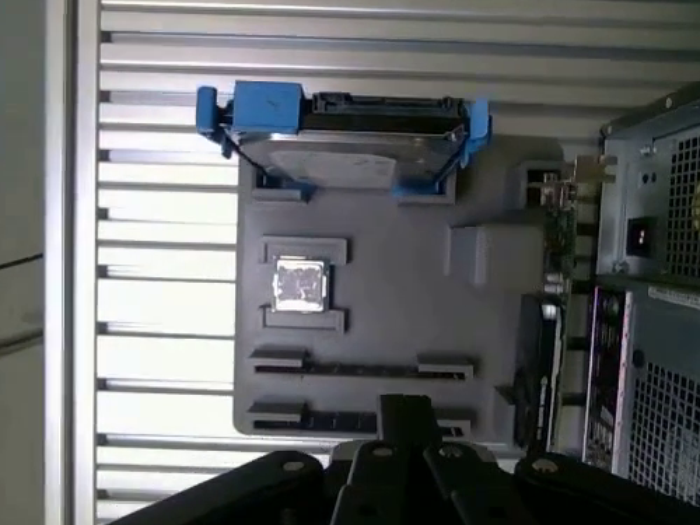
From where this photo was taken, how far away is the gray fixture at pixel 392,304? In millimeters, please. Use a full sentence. Looking through the camera, the gray fixture at pixel 392,304 is about 369 mm away.
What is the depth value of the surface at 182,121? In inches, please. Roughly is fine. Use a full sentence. Relative to the camera, the surface at 182,121 sits at a depth of 15 in.
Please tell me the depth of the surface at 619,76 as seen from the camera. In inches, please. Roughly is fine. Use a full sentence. The surface at 619,76 appears at a camera distance of 14 in.
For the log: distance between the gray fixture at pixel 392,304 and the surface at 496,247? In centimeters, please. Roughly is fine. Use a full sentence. The gray fixture at pixel 392,304 and the surface at 496,247 sit about 14 cm from each other.
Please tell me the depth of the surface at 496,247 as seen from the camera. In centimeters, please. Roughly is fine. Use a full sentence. In this image, the depth of the surface at 496,247 is roughly 23 cm.
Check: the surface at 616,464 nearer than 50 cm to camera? yes
